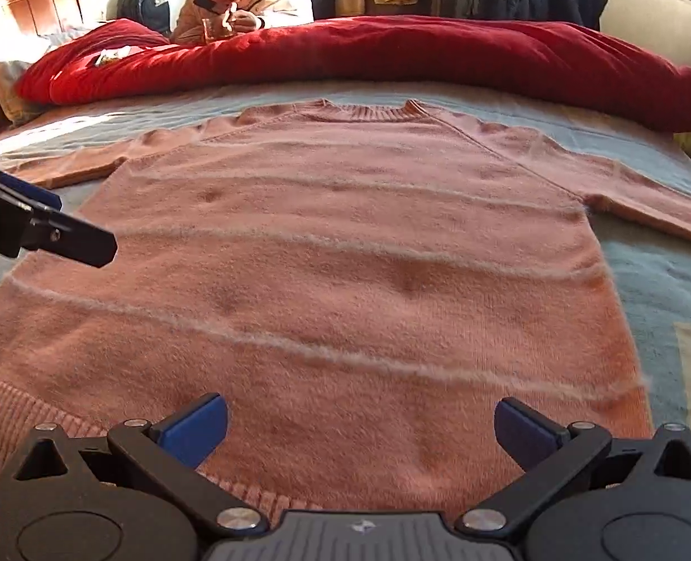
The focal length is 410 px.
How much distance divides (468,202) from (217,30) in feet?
2.904

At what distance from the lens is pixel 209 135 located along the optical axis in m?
0.477

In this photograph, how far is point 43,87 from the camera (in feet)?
2.901

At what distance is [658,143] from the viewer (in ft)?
1.746

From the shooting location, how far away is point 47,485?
53mm

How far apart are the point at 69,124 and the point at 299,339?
2.780ft

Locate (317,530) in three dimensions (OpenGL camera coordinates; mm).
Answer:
(-4, -36, -52)

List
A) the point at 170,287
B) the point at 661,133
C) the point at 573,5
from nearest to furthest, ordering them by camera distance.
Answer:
the point at 170,287, the point at 661,133, the point at 573,5

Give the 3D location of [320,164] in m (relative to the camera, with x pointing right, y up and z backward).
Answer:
(-0.023, 0.106, -0.369)

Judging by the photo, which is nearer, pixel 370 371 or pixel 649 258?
pixel 370 371

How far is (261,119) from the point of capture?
517mm

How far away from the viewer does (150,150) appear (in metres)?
0.438

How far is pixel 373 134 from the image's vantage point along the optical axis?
431 millimetres

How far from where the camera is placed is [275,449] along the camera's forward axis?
17.0 centimetres

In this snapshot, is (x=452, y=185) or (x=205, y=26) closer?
(x=452, y=185)

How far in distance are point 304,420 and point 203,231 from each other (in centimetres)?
17.5

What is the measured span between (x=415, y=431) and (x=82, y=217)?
0.341 meters

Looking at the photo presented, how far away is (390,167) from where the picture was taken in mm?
361

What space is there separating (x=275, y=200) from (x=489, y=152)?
22.7 cm

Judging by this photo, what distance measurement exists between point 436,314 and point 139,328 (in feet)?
0.558

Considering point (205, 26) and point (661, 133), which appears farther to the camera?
point (205, 26)

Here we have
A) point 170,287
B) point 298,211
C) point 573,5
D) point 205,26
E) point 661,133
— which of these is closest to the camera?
point 170,287

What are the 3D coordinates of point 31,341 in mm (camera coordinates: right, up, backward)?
(-212, -37, -219)
